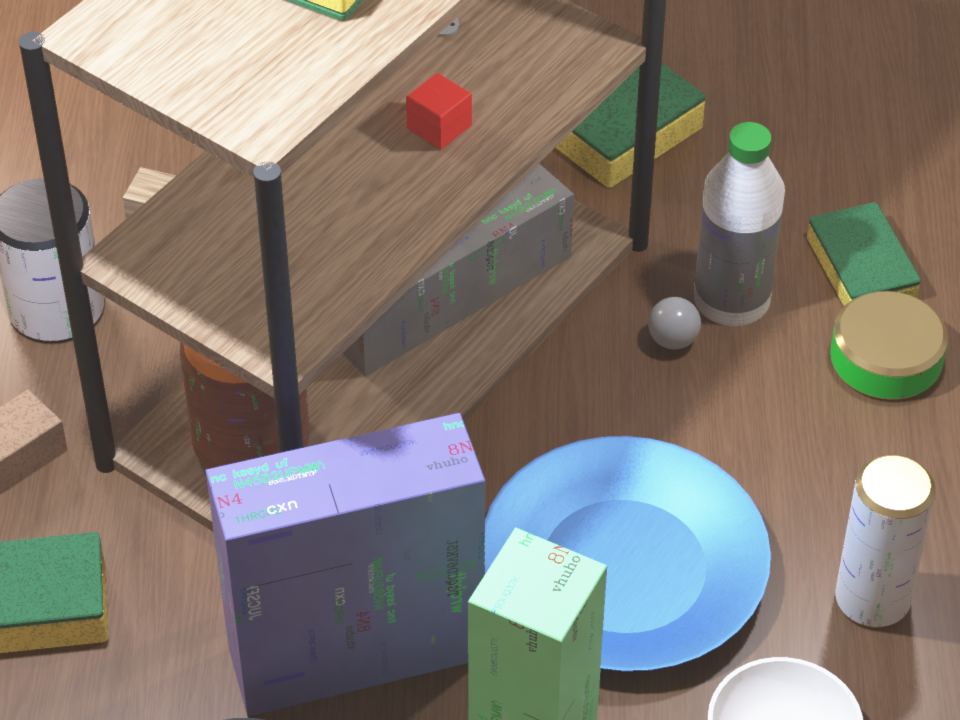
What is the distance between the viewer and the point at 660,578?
71.20 inches

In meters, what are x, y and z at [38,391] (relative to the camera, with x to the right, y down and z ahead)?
(-0.332, 0.024, 1.925)

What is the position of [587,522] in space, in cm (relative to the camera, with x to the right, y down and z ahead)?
(7.7, 11.7, 184.0)

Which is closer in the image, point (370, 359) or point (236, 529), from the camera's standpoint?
point (236, 529)

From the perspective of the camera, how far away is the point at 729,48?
2173 mm

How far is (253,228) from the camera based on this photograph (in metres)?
1.739

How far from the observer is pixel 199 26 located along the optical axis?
1.571m

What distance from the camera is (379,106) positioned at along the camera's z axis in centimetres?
181.7

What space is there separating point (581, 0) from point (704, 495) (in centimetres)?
55.5

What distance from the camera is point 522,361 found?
194.2 cm

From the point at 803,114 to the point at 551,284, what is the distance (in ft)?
0.963

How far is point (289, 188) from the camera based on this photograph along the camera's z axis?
1764 mm

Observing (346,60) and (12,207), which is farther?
(12,207)

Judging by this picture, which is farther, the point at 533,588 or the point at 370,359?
the point at 370,359

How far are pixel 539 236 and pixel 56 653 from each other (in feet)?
1.592

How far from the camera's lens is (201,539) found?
1.835m

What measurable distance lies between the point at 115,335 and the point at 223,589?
33.3cm

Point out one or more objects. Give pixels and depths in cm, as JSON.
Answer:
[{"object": "can", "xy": [38, 261], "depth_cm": 188.4}]
